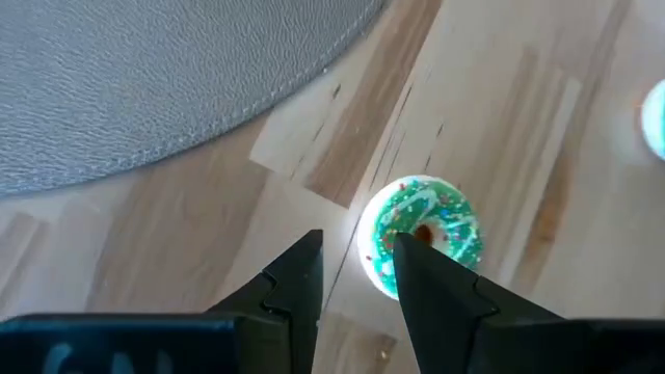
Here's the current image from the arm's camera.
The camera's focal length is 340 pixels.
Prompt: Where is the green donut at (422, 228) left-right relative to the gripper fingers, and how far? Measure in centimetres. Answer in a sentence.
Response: With respect to the gripper tips, the lateral displacement of the green donut at (422, 228) is 2.4cm right.

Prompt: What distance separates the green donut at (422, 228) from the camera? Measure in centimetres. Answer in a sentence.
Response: The distance between the lens and the green donut at (422, 228) is 13.0cm.

